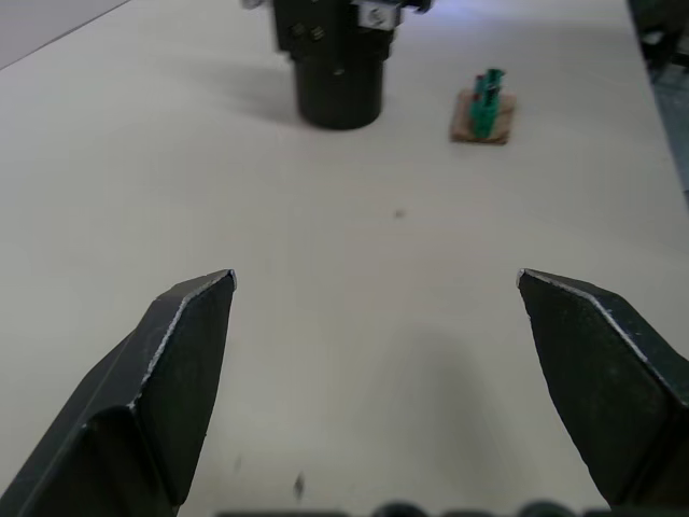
farther from lens, the point at 181,296 or the point at 401,366 ... point at 401,366
measured distance the point at 197,282 to the point at 401,366 (centimeters) ... 6.7
depth of the point at 255,113 (centimeters) ... 23.6
